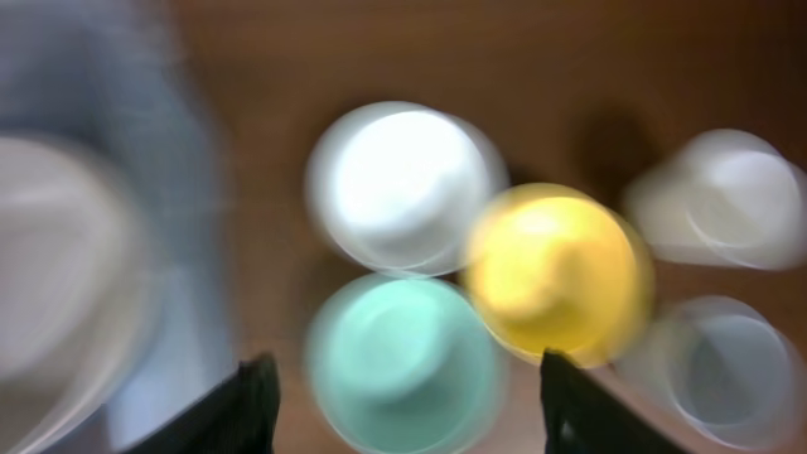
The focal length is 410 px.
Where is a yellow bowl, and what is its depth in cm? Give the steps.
Position in the image: (559, 284)
Endpoints: (479, 223), (634, 333)
Size in pixels = sqrt((634 - 479)^2 + (333 - 223)^2) = 190 px
Real size ≈ 15.4 cm
Distance = focal length * real size / size in pixels = 410 * 15.4 / 190 = 33.2 cm
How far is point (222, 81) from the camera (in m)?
0.346
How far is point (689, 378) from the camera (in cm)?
25.5
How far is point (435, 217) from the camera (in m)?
0.331
